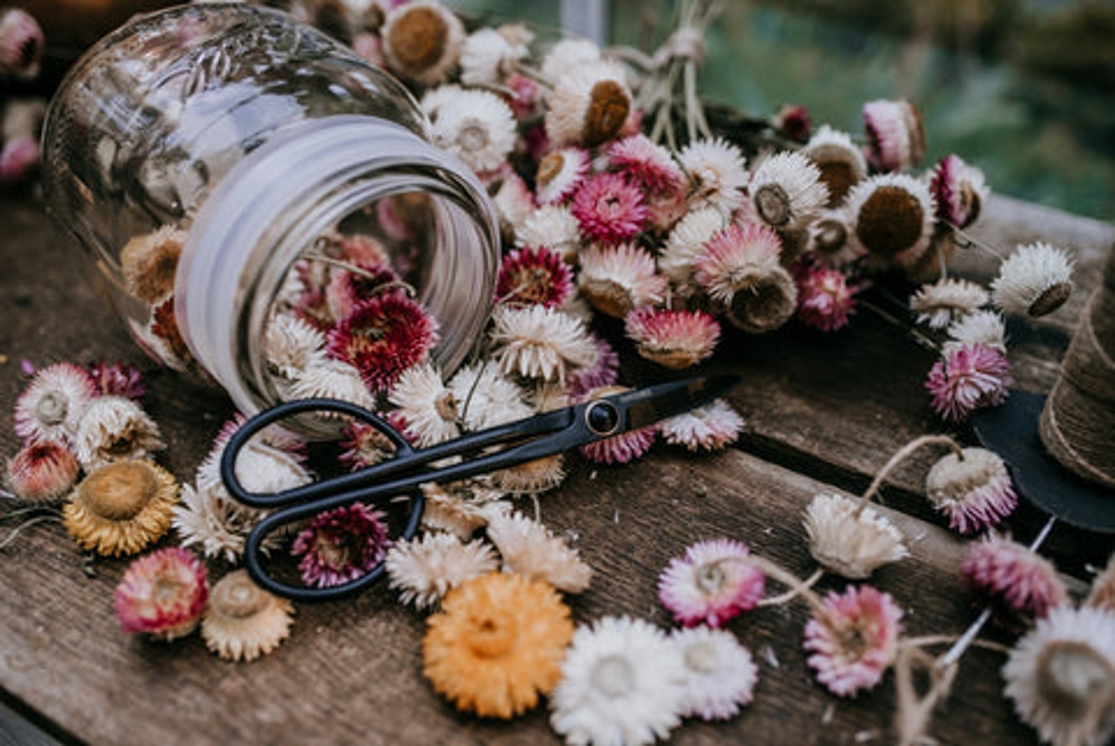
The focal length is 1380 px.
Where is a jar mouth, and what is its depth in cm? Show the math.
Position in the image: (317, 210)
Edges: (175, 293), (484, 191)
Span in pixels = sqrt((484 - 175)^2 + (293 - 191)^2) = 325 px
Actual span ≈ 9.4 cm
Depth = focal length * actual span / span in pixels = 1380 * 9.4 / 325 = 39.9 cm
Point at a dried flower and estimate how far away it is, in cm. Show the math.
Position in the image: (498, 644)
Edges: (437, 691), (558, 598)
Span in pixels = sqrt((558 - 437)^2 + (691 - 598)^2) = 153 px
Actual span ≈ 4.1 cm
Depth = focal length * actual span / span in pixels = 1380 * 4.1 / 153 = 37.0 cm
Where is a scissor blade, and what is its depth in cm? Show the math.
Position in the image: (674, 398)
Edges: (628, 412), (739, 379)
Span in pixels = sqrt((739 - 628)^2 + (412 - 379)^2) = 116 px
Actual span ≈ 3.7 cm
Depth = focal length * actual span / span in pixels = 1380 * 3.7 / 116 = 44.0 cm
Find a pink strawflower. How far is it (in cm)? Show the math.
Position in the image: (853, 640)
Edges: (832, 691), (874, 589)
Span in pixels = sqrt((874 - 832)^2 + (691 - 589)^2) = 110 px
Actual span ≈ 3.0 cm
Depth = focal length * actual span / span in pixels = 1380 * 3.0 / 110 = 37.6 cm
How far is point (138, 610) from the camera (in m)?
0.382
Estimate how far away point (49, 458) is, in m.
0.434
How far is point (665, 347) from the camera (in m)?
0.461
